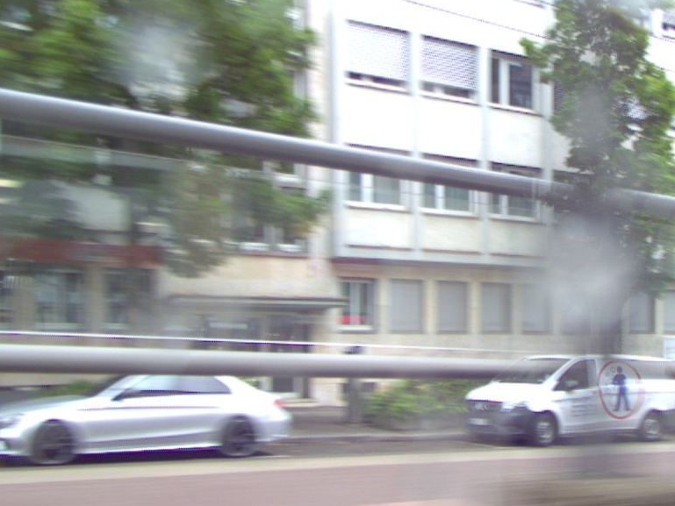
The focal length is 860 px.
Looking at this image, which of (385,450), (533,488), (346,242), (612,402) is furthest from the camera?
(346,242)

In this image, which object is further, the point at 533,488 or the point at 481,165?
the point at 533,488

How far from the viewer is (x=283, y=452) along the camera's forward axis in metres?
3.95

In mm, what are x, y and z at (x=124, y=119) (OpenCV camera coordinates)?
(-363, -215, 1573)

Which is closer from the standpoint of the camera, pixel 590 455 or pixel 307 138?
pixel 307 138

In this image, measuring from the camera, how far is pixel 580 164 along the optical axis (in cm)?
211

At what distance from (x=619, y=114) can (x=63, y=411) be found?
12.0 meters

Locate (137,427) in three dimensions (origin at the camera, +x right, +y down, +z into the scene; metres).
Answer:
(-3.02, 2.56, 13.21)

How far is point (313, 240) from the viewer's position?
896 inches

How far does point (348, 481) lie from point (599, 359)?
4.69ft

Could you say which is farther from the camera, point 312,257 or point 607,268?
point 312,257

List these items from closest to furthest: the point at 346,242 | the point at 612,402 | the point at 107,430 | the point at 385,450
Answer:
1. the point at 612,402
2. the point at 385,450
3. the point at 107,430
4. the point at 346,242

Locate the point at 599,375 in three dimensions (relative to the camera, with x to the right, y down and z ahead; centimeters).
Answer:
(65, 29, 206)

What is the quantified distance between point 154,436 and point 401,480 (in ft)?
35.3

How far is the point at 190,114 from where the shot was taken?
1713mm

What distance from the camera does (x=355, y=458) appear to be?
3.83m

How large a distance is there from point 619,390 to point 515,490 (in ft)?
3.86

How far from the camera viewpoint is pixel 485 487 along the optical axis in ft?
10.5

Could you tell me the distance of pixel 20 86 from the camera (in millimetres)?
1553

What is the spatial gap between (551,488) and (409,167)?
1840 mm

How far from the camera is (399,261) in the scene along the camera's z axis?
23.9 m

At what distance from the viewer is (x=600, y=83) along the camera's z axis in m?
2.18

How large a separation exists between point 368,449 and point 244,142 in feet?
8.48
